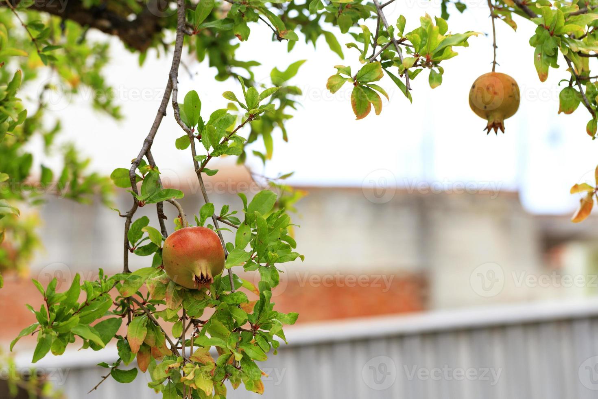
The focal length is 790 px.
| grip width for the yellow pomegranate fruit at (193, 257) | 7.6 centimetres |
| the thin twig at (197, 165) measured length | 27.5 centimetres |
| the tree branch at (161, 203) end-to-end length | 11.4 centimetres |
